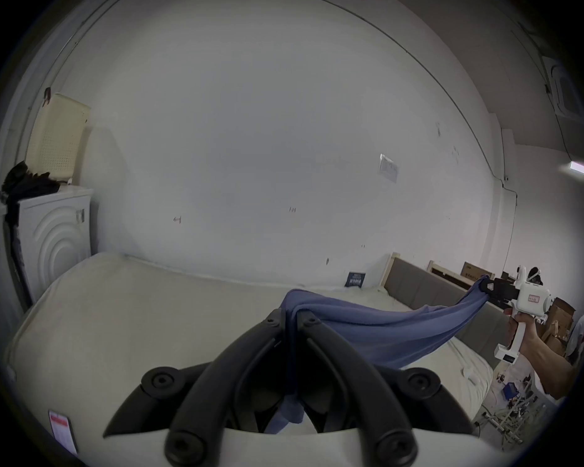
Operator: distance from camera to the point at column 359, row 110?
Robot: 101.1 cm
Operator: distance camera the point at column 339, row 228
Robot: 116.7 cm
Operator: What depth would a depth sensor at the camera report for the point at column 405, row 162?
Robot: 122.4 cm
